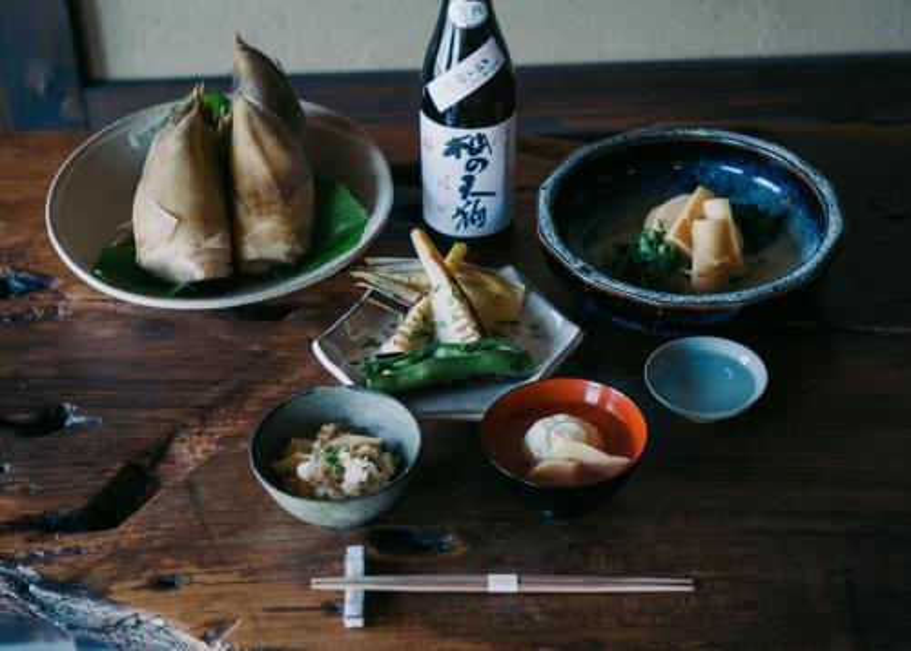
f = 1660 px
Input: Camera-wise, the white plate at <119, 175> or the rectangular plate at <463, 394>, which is closer?
Options: the rectangular plate | the white plate
Output: the rectangular plate
Input: What's your best estimate of how long the rectangular plate at <463, 394> is?
Options: 12 centimeters | 20 centimeters
Output: 20 centimeters
Input: The blue ceramic bowl at <669, 172> — depth?
Options: 37 centimeters | 275 centimeters | 72 centimeters | 141 centimeters
Output: 141 centimeters
Input: The chopstick at <500, 582> and the bamboo shoot husk at <268, 166>: which of them is farther from the lens?
Options: the chopstick | the bamboo shoot husk
Output: the bamboo shoot husk
Input: Which is of larger size, the white plate at <119, 175> or the chopstick at <500, 582>?
Options: the chopstick | the white plate
Output: the white plate
